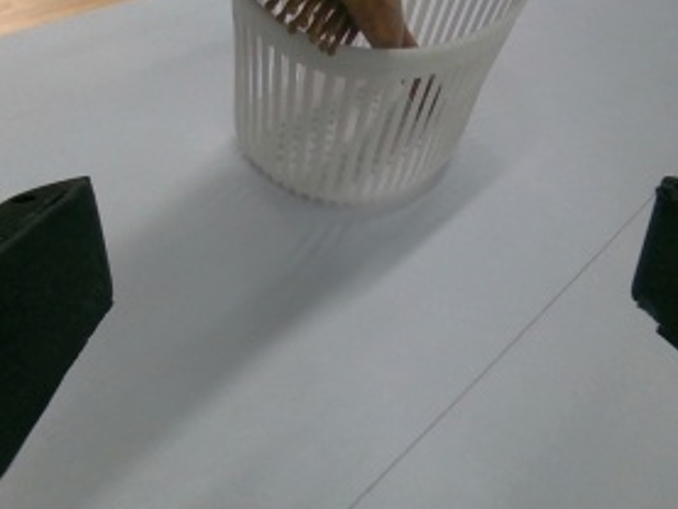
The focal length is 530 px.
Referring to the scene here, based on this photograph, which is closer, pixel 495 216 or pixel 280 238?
pixel 280 238

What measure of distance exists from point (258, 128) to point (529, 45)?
243 millimetres

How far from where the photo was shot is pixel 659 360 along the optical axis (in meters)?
0.24

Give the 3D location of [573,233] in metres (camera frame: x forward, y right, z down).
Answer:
(0.277, 0.123, -0.011)

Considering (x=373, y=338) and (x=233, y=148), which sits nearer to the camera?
(x=373, y=338)

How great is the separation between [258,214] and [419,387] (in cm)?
10.6

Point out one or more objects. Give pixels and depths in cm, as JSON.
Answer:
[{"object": "basket", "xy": [375, 99], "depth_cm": 20.3}]

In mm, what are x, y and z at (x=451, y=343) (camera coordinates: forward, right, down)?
(227, 48, 38)

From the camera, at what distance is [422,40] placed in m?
0.30

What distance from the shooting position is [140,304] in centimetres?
21.2

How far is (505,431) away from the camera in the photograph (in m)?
0.21

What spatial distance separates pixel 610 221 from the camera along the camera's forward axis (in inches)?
11.31

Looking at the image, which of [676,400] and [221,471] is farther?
[676,400]

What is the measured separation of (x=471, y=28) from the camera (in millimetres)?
270

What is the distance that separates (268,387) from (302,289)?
4.6cm

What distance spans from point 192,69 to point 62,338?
0.844 feet

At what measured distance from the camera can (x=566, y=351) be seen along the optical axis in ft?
0.77

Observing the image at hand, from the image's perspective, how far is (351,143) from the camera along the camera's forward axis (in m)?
0.22
